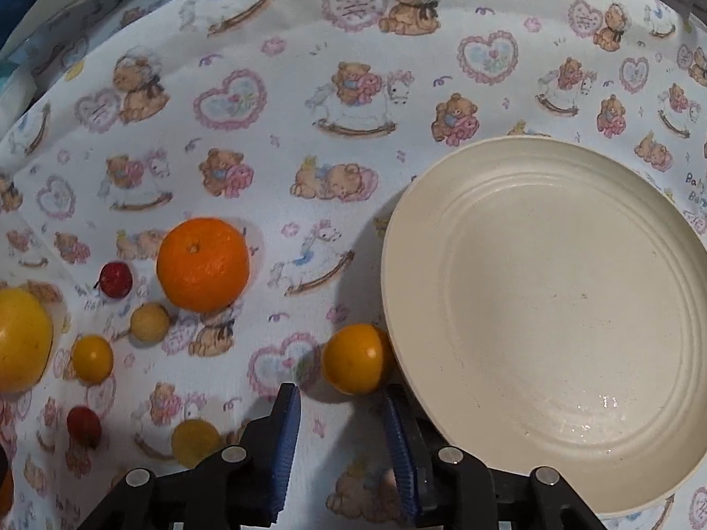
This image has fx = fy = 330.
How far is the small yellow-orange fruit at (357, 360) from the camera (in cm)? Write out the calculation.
Physical size ≈ 2.7 cm
Opposite edges: (349, 325), (365, 394)
Size in pixels = √((365 - 349)² + (394 - 325)²) = 71 px
Depth = focal length × physical size / size in pixels = 330 × 2.7 / 71 = 12.5 cm
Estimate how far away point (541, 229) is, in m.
0.14
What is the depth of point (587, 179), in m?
0.15
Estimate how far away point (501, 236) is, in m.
0.15
